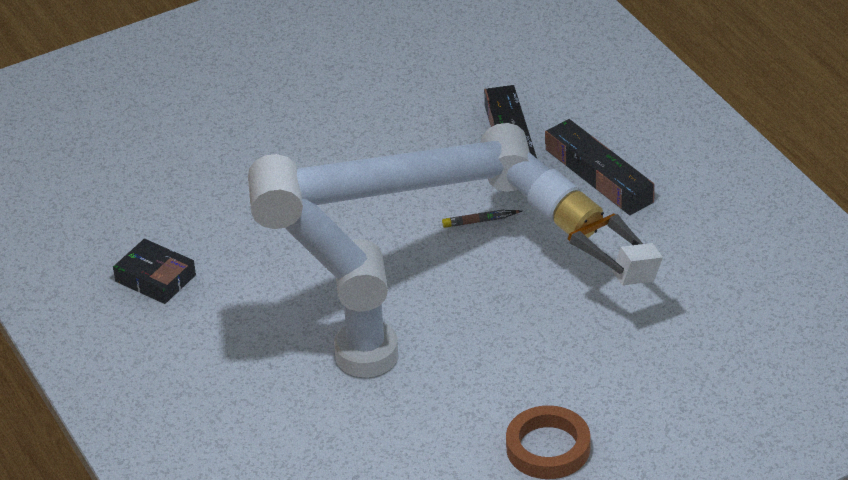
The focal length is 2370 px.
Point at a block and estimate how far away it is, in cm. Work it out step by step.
Location: (638, 264)
Edge pixels: (635, 245), (639, 282)
Apparent size = √((639 − 635)² + (282 − 245)²) = 37 px
True size ≈ 5.2 cm
Depth = focal length × true size / apparent size = 2370 × 5.2 / 37 = 333.1 cm
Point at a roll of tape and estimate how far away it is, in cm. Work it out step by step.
Location: (542, 463)
Edge pixels: (506, 442), (589, 442)
Apparent size = 589 − 506 = 83 px
True size ≈ 10.7 cm
Depth = focal length × true size / apparent size = 2370 × 10.7 / 83 = 305.5 cm
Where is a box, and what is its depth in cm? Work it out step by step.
Location: (599, 167)
Edge pixels: (587, 182), (611, 151)
Apparent size = √((611 − 587)² + (182 − 151)²) = 39 px
True size ≈ 5.9 cm
Depth = focal length × true size / apparent size = 2370 × 5.9 / 39 = 358.5 cm
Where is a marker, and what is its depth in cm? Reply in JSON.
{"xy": [478, 217], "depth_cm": 343.4}
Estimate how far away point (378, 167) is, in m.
3.12
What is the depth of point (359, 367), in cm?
319.7
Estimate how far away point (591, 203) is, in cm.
322.1
